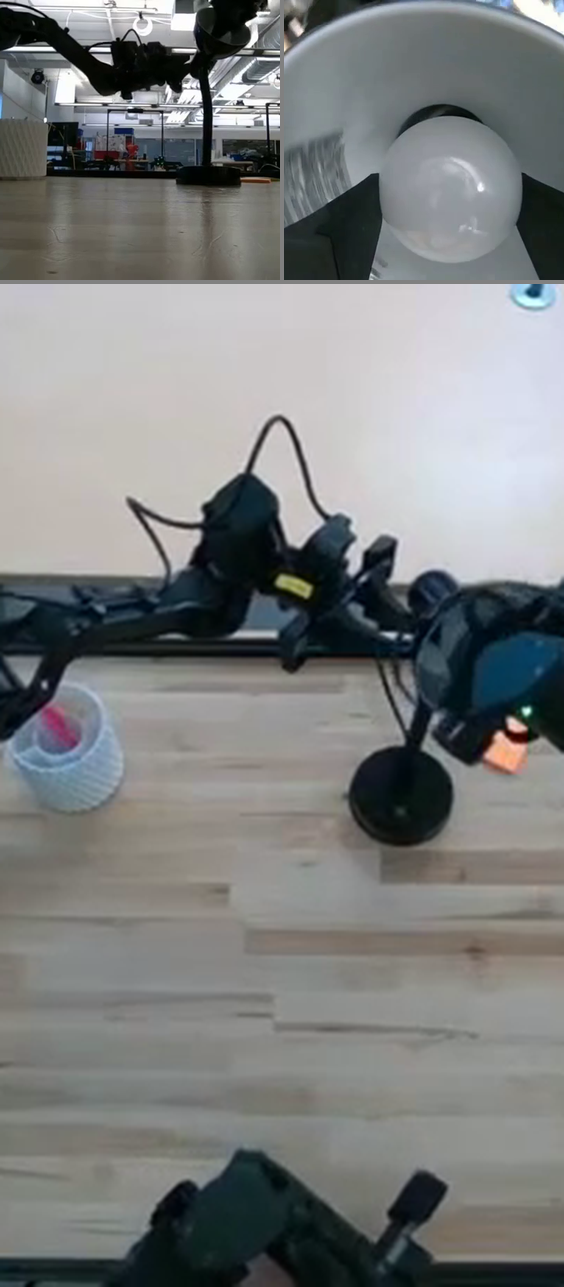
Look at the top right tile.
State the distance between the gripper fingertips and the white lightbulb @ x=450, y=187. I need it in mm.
I'd put it at 27 millimetres.
